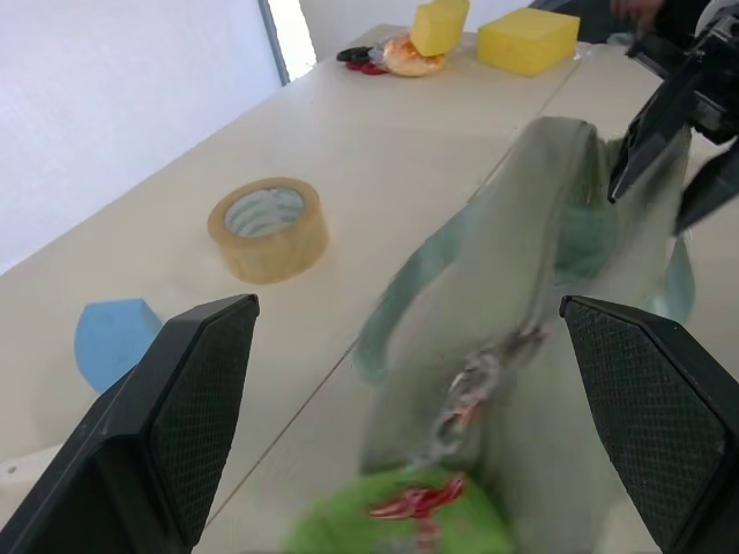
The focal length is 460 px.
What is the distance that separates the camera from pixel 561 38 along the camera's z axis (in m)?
0.629

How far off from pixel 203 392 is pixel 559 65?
0.721 meters

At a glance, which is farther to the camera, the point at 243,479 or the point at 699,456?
the point at 243,479

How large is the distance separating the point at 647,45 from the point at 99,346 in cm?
41.0

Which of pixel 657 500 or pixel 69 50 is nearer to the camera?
pixel 657 500

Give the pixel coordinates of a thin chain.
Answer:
(467,391)

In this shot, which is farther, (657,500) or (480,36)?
(480,36)

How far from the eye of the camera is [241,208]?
45.3 centimetres

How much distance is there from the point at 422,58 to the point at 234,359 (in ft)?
2.184

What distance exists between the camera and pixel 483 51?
0.662m

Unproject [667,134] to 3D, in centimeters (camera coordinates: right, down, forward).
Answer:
(13.4, -6.6, 20.1)

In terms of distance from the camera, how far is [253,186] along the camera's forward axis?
18.31 inches

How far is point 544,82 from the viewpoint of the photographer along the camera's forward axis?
0.612 m

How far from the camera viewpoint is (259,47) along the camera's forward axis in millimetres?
857

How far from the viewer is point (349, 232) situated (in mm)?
453

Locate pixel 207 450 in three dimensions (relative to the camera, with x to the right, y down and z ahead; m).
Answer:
(-0.026, 0.027, 0.072)

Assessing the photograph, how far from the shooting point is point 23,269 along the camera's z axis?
1.632 feet
